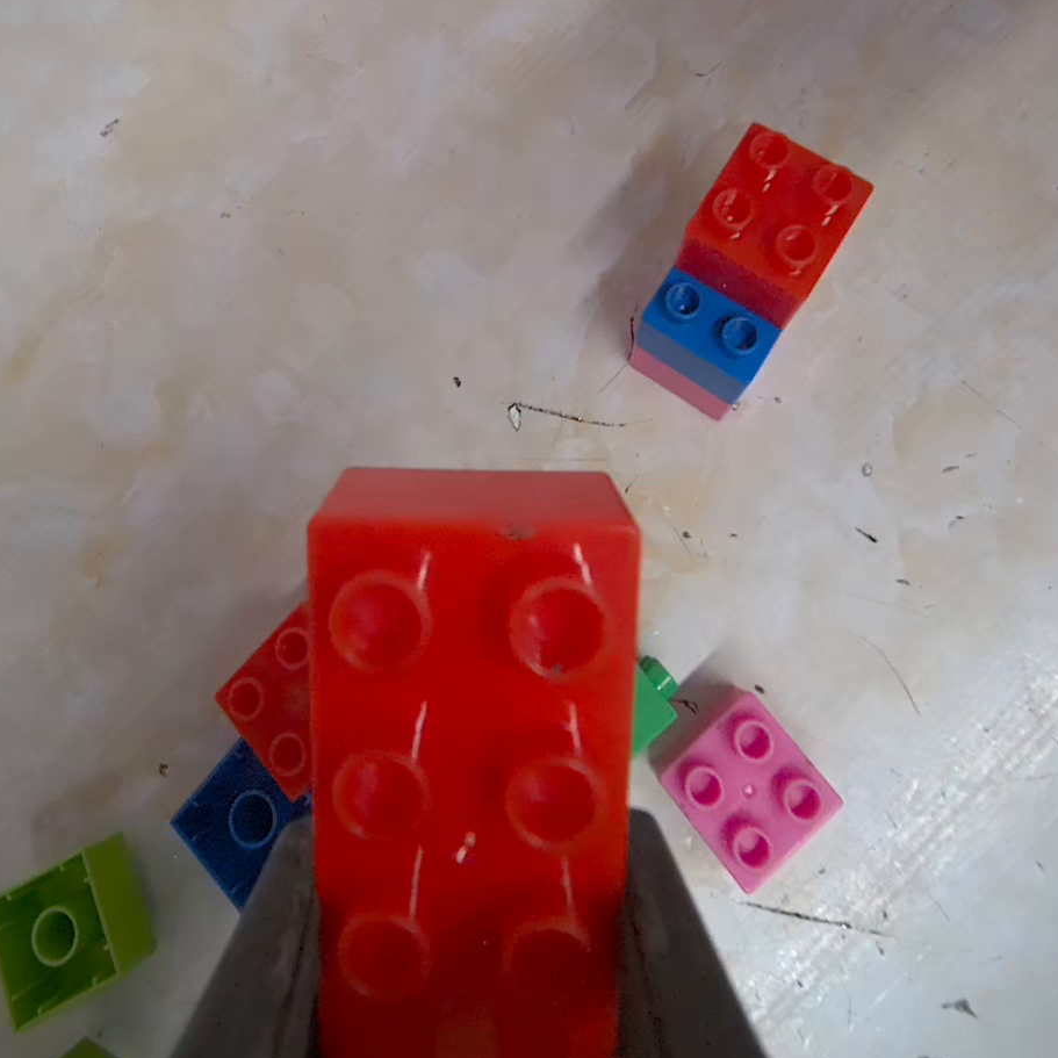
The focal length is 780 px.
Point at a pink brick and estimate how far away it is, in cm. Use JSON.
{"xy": [745, 782], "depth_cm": 19.2}
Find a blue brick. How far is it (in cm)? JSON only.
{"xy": [706, 331], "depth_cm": 19.6}
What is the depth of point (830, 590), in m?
0.216
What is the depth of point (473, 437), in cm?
23.9
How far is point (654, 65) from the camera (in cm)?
25.8
